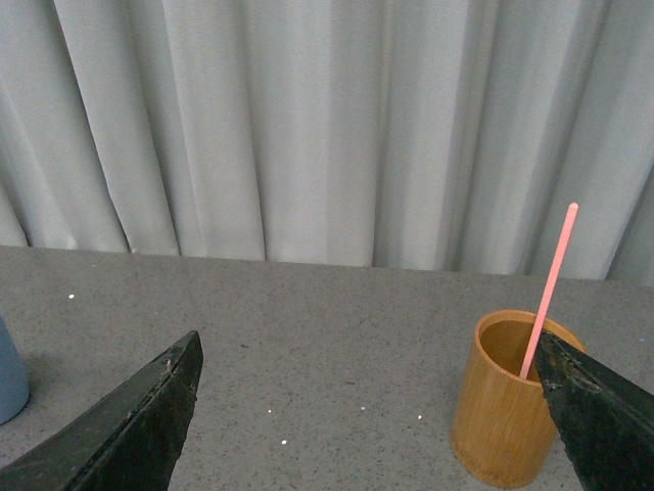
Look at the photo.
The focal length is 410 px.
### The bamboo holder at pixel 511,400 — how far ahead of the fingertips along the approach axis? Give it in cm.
12.2cm

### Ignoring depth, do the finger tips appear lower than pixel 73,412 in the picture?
no

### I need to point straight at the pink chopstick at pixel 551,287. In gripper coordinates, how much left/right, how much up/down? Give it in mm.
right by 170mm; down by 118mm

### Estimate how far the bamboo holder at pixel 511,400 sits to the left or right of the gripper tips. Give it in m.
right by 0.124m

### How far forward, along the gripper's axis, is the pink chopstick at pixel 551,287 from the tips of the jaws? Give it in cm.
18.9cm

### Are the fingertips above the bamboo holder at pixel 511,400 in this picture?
yes

